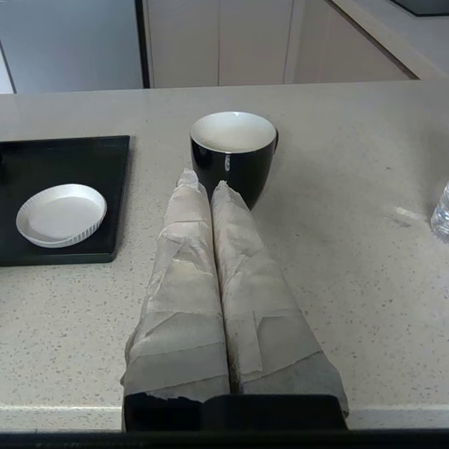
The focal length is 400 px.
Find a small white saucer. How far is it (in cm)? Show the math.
Pixel: (60, 216)
Edge pixels: (18, 230), (105, 201)
Span in pixels = √((105 − 18)² + (230 − 201)²) = 92 px
True span ≈ 9.6 cm
Distance = focal length × true span / span in pixels = 400 × 9.6 / 92 = 41.7 cm
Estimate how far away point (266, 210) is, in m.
0.457
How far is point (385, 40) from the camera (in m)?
0.923
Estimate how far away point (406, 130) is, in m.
0.562
